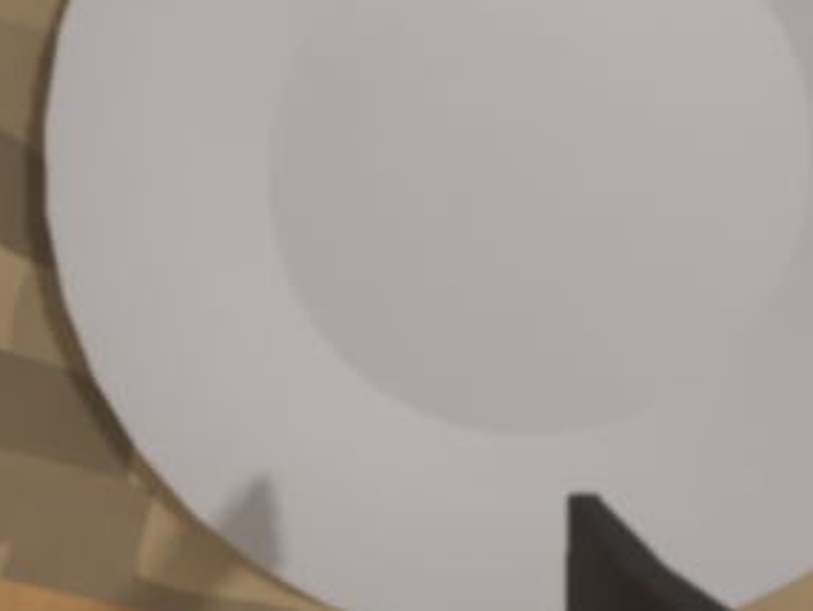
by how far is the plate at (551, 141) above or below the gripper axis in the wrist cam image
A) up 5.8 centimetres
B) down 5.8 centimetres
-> A
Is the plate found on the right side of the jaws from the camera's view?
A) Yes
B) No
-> A
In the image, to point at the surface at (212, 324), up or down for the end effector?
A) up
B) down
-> A
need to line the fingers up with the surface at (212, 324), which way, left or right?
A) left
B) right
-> A
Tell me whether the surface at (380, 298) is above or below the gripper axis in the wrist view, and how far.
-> up 1.5 centimetres
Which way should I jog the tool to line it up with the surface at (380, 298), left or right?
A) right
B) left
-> A
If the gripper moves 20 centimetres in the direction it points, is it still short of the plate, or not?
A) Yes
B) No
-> B
